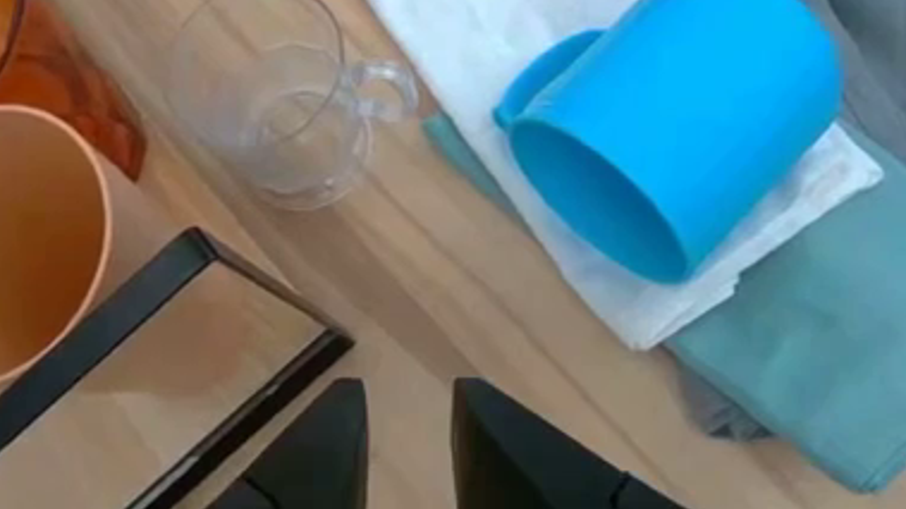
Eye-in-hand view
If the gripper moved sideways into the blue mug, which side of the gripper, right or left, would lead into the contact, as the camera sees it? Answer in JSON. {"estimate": "right"}
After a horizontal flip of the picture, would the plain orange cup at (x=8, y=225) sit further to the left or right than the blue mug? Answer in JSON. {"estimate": "right"}
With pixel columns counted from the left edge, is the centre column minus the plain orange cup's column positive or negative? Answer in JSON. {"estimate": "positive"}
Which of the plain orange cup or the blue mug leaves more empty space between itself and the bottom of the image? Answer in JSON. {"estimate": "the blue mug"}
